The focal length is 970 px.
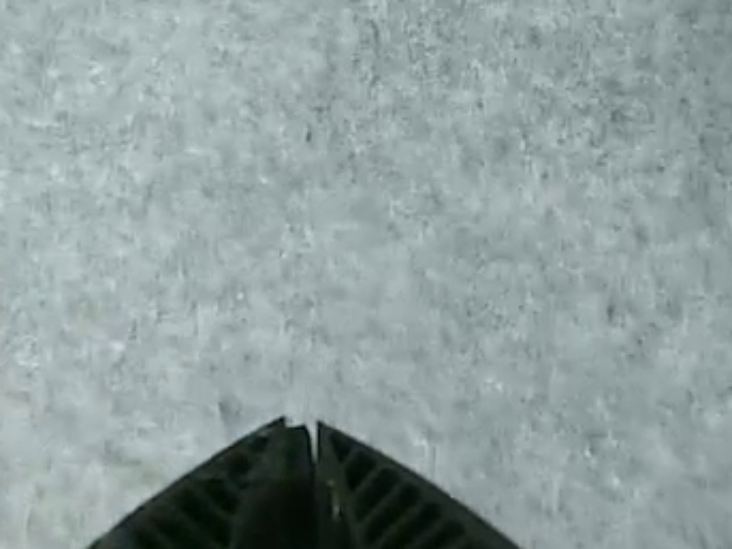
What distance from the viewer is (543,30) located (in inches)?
8.43

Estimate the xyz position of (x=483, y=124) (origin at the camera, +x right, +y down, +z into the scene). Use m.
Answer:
(0.026, -0.034, 0.219)

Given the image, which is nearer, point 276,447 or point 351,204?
point 276,447

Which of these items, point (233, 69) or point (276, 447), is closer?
point (276, 447)

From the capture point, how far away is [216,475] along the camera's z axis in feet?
0.39

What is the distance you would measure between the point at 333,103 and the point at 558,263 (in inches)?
2.51

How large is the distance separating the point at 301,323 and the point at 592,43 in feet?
0.30

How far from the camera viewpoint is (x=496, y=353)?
0.730ft

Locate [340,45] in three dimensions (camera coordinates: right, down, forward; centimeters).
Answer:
(-0.6, -5.3, 22.6)

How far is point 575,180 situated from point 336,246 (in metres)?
0.06

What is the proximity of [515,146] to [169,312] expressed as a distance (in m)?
0.09

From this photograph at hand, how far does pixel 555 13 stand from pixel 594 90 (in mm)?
19

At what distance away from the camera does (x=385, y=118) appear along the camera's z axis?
0.23m

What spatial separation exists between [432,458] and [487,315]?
0.04m

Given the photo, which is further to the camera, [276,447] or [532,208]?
[532,208]

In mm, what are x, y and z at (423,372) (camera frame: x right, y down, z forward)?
(14, 23, 227)

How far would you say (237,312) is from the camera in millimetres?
238

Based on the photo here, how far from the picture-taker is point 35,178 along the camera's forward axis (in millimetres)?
250

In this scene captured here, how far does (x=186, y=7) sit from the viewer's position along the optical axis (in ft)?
0.77

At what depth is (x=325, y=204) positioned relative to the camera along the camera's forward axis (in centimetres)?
23.0

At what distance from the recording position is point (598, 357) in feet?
0.71
